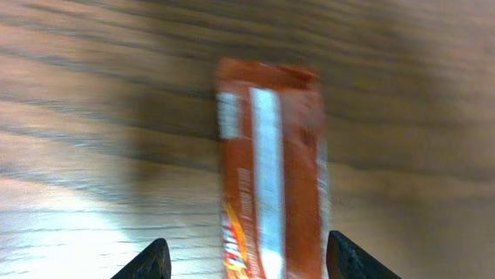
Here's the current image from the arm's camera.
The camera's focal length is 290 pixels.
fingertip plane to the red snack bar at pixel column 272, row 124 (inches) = 2
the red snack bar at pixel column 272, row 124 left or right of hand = right
